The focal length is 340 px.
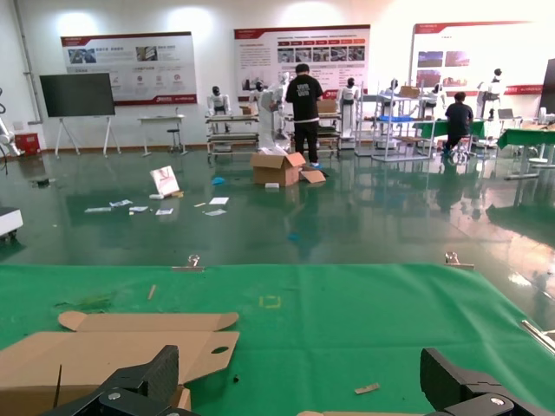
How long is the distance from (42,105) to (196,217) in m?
5.415

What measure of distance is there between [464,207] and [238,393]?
4.222 metres

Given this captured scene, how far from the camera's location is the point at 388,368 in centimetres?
46.6

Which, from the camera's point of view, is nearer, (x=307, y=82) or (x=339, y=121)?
(x=307, y=82)

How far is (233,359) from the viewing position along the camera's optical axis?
1.616 feet

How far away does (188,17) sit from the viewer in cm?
675.2

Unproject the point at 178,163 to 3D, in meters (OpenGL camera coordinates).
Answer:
(-1.901, 0.879, -6.382)

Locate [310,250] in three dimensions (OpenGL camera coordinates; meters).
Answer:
(0.274, -0.348, -2.969)

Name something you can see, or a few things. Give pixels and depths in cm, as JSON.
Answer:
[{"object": "holed lid", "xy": [112, 347], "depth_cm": 49.3}]

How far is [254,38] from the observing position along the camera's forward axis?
698.1 centimetres

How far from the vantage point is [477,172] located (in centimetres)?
571.3

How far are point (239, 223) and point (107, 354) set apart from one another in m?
3.123

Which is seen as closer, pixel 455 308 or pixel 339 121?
pixel 455 308

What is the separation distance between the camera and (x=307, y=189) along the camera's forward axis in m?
4.763

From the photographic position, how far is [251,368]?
1.552 ft

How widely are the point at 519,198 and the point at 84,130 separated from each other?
7.848m

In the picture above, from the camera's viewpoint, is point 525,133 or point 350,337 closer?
point 350,337

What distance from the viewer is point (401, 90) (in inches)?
244.52
